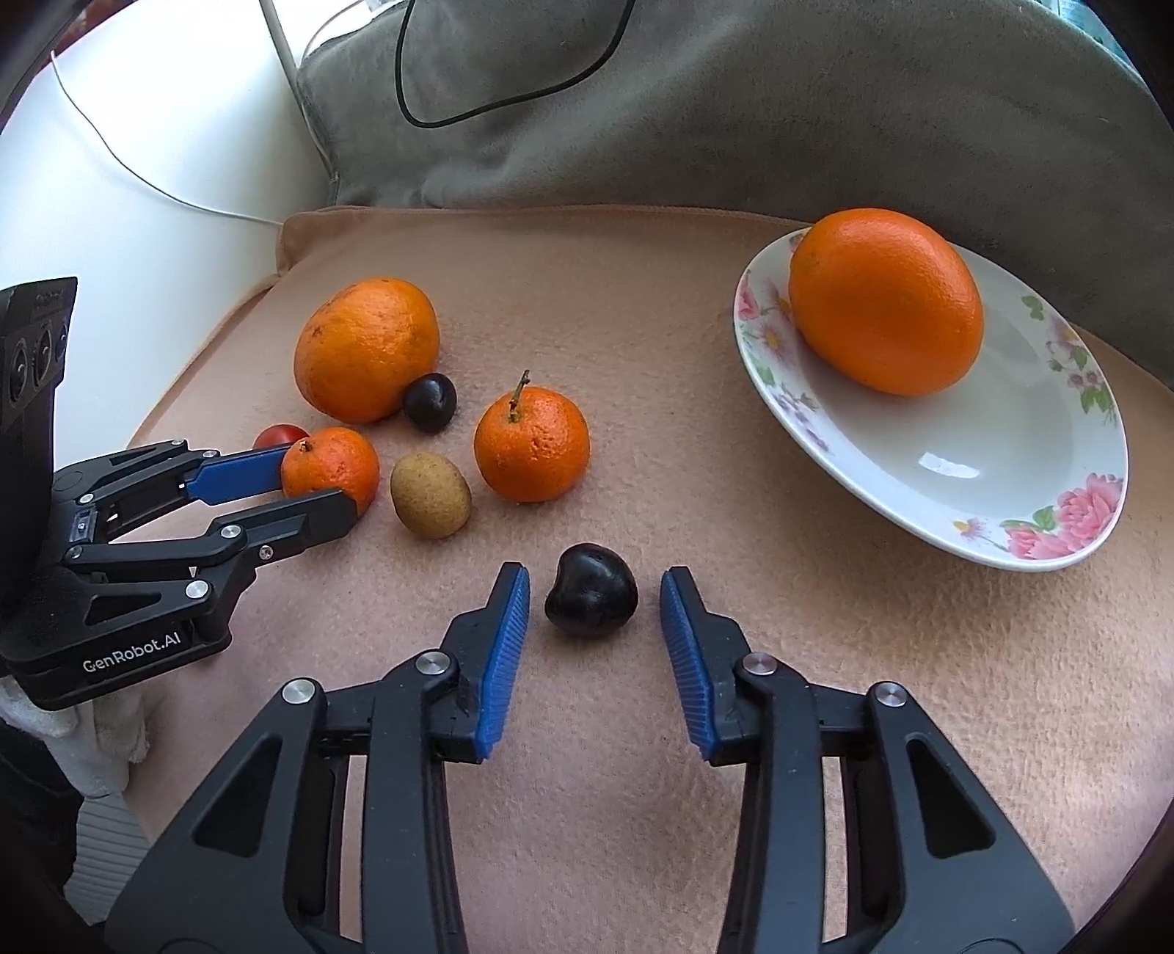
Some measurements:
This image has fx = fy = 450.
The dark cherry measures 2.3 cm across.
A string stretched from the peach blanket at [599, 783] to the flowered plate at [954, 507] would measure 12.7 cm.
